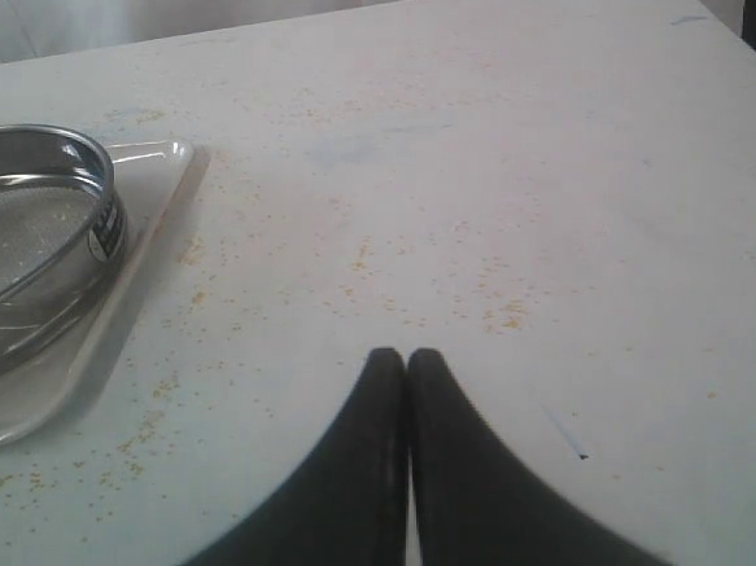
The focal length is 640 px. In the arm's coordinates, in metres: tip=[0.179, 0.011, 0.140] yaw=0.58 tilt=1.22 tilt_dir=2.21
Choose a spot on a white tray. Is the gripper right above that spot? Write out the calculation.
White tray: at (20, 400)
Going straight down, the gripper lands: below the picture
Error right in the picture ≈ -0.210 m
Error up in the picture ≈ 0.120 m
Picture right, in the arm's axes = (cos(yaw), sin(yaw)) = (cos(0.58), sin(0.58)) = (0.836, 0.548)
Picture up, in the arm's axes = (-sin(yaw), cos(yaw)) = (-0.548, 0.836)
Move = error right * picture right + error up * picture up = -0.210 * (0.836, 0.548) + 0.120 * (-0.548, 0.836) = (-0.241, -0.015) m
Target = tip + move = (0.179, 0.011) + (-0.241, -0.015) = (-0.062, -0.004) m
Distance to move = sqrt((-0.241)^2 + (-0.015)^2) = 0.241 m
Lined up (within 0.02 m)? 0.241 >= 0.02, so no
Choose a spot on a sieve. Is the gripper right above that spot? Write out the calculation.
Sieve: at (53, 222)
Going straight down, the gripper lands: below the picture
Error right in the picture ≈ -0.250 m
Error up in the picture ≈ 0.261 m
Picture right, in the arm's axes = (cos(yaw), sin(yaw)) = (cos(0.58), sin(0.58)) = (0.836, 0.548)
Picture up, in the arm's axes = (-sin(yaw), cos(yaw)) = (-0.548, 0.836)
Move = error right * picture right + error up * picture up = -0.250 * (0.836, 0.548) + 0.261 * (-0.548, 0.836) = (-0.352, 0.081) m
Target = tip + move = (0.179, 0.011) + (-0.352, 0.081) = (-0.173, 0.092) m
Distance to move = sqrt((-0.352)^2 + 0.081^2) = 0.361 m
Lined up (within 0.02 m)? 0.361 >= 0.02, so no
